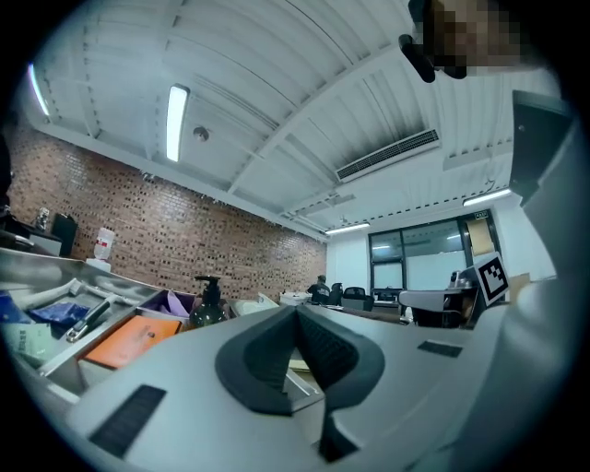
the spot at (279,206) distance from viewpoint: 4.9 m.
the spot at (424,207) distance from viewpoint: 3.9 m.
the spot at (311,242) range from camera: 6.1 m.
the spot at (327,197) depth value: 3.7 m.
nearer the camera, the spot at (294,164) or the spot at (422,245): The spot at (294,164).
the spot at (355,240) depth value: 5.9 m.
